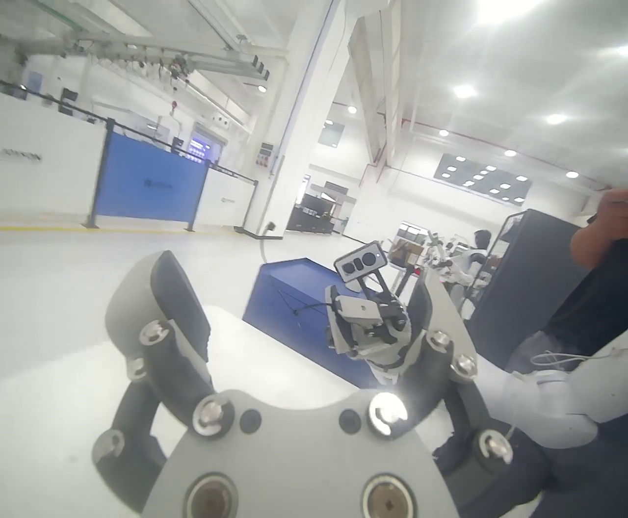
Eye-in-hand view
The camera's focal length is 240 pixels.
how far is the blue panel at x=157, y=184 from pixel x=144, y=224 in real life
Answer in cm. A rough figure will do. 66 cm.
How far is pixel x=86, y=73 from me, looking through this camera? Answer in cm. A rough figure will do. 365 cm.
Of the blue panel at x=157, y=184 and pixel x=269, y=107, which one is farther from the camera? Pixel x=269, y=107.
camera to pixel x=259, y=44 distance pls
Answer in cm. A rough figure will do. 430 cm.
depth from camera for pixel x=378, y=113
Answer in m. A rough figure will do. 6.55 m.
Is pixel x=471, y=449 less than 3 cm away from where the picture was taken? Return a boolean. False
